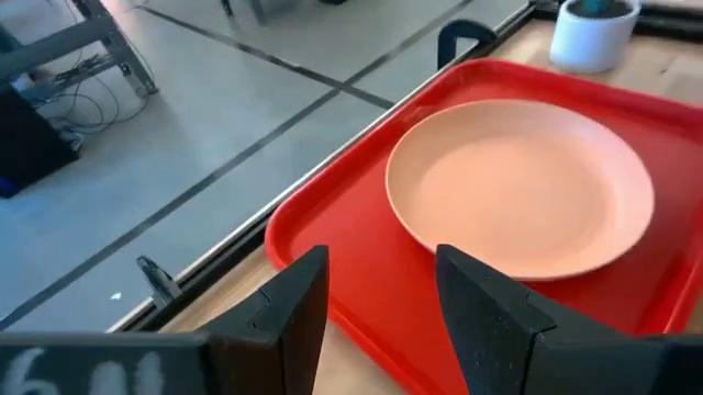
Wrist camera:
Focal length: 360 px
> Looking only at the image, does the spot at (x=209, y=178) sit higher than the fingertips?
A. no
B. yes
B. yes
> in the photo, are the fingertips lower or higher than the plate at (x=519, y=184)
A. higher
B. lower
B. lower
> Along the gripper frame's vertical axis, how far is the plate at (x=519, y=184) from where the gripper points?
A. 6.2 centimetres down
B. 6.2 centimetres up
A. 6.2 centimetres down
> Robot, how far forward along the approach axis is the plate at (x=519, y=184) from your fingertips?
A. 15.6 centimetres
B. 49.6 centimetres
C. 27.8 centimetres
C. 27.8 centimetres
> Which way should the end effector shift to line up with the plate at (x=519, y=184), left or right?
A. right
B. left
A. right
